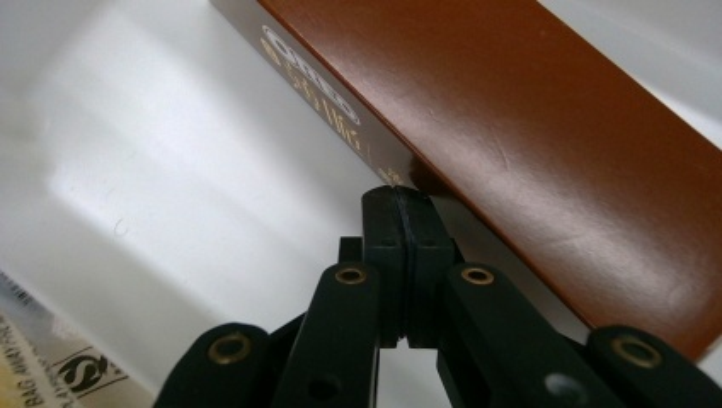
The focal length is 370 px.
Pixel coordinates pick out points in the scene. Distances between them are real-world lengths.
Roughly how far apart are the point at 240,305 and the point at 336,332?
83 millimetres

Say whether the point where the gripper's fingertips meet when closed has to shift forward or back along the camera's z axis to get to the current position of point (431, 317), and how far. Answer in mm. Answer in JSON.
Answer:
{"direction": "back", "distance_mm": 33}

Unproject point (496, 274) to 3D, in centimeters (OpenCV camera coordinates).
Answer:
(2.7, 1.4, 7.3)

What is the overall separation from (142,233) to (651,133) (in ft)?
0.517

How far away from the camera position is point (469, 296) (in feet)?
0.214

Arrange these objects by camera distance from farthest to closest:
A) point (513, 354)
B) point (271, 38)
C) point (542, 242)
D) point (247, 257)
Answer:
point (247, 257) > point (271, 38) > point (542, 242) > point (513, 354)

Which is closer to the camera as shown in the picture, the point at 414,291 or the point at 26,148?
the point at 414,291

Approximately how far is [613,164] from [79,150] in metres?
0.178

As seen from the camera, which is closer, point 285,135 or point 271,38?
point 271,38

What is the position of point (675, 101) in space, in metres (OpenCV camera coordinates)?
(0.120, -0.039, 0.140)

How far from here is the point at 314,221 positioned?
0.441 ft

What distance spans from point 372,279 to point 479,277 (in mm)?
22

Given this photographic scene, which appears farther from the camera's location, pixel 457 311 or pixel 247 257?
pixel 247 257

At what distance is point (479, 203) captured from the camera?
0.261ft

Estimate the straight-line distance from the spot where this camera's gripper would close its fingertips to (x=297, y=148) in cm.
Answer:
5.1

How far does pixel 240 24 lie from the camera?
0.128 meters

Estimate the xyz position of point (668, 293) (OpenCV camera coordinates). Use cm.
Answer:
(6.6, 1.9, 7.9)

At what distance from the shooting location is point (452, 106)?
84 millimetres

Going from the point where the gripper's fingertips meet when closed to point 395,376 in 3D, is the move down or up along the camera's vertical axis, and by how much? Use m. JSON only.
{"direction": "down", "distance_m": 0.051}

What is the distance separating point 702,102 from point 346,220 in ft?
0.464

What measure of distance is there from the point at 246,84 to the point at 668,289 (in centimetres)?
14.7

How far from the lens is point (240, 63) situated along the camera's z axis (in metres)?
0.149

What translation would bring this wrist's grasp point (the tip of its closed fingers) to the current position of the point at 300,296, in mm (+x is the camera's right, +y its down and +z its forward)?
(-30, 26, 17)

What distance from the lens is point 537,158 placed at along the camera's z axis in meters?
0.081

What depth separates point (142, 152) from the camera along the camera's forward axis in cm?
14.3

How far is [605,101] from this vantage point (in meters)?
0.084

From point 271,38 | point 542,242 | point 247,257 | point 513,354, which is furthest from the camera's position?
point 247,257
